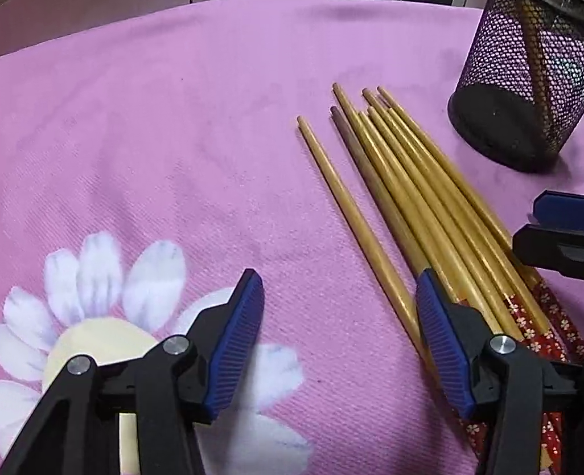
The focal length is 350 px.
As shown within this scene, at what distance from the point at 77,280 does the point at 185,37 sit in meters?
0.185

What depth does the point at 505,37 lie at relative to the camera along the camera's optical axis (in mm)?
140

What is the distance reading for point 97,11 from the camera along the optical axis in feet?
1.825

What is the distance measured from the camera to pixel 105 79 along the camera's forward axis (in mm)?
188

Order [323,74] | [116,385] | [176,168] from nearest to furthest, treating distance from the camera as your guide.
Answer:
1. [116,385]
2. [176,168]
3. [323,74]

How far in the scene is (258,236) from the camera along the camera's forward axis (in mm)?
132

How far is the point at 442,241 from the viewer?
123 millimetres

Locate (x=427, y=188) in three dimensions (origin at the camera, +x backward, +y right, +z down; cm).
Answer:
(-13.9, 5.7, -2.0)

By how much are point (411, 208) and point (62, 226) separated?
149mm

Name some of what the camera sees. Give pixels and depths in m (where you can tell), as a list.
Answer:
- black mesh cup (537, 77)
- pink flowered cloth (110, 139): 0.158 m

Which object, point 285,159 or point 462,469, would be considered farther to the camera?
point 285,159

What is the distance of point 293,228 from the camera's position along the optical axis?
5.28 inches

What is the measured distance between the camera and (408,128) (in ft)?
0.537

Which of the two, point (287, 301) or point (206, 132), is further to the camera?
point (206, 132)

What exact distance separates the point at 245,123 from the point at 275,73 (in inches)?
1.95

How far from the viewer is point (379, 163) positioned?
145 mm

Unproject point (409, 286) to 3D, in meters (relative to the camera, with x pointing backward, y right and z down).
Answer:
(-0.123, 0.043, 0.019)

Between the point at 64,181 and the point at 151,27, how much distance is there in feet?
0.519
